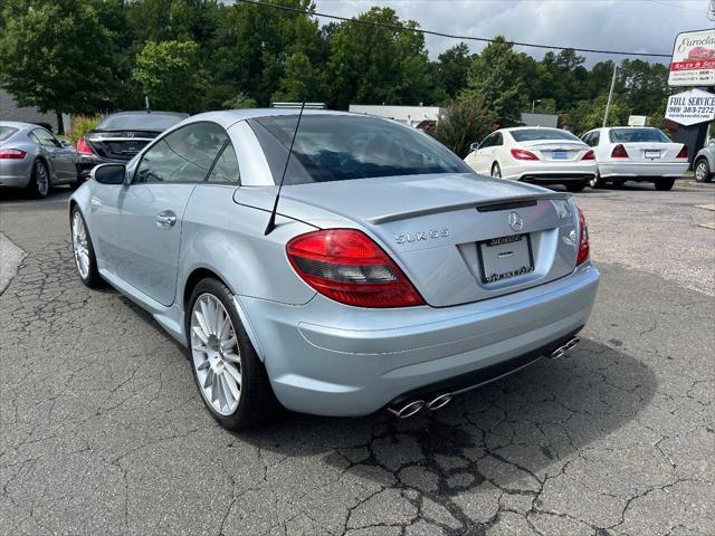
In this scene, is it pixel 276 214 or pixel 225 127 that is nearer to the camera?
pixel 276 214

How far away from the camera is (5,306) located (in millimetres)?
4445

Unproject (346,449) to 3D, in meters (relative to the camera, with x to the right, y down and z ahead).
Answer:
(-0.05, 0.84, 2.57)

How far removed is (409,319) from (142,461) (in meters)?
1.37

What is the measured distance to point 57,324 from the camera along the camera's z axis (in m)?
4.06

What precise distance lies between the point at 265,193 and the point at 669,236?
6.49 meters

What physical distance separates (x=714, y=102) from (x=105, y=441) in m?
23.5

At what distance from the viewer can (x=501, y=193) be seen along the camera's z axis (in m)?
2.55

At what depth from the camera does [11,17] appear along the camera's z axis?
134 feet

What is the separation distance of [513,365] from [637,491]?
0.69 m

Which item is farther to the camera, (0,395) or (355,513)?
(0,395)

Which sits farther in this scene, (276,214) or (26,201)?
(26,201)

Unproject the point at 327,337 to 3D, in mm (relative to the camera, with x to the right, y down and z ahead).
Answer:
(-112, 264, 2098)

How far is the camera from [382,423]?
2.79 meters

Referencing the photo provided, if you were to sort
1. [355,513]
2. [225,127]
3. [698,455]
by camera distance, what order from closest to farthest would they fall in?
[355,513] < [698,455] < [225,127]

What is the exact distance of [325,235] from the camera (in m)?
2.14

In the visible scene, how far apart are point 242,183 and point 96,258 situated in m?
2.40

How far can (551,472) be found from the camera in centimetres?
239

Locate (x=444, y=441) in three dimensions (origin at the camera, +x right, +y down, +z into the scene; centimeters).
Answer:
(41, 82, 262)

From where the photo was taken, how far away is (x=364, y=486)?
2.30m

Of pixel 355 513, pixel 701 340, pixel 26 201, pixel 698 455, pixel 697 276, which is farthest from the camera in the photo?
pixel 26 201

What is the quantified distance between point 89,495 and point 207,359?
0.81 meters

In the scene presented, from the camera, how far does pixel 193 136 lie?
333cm
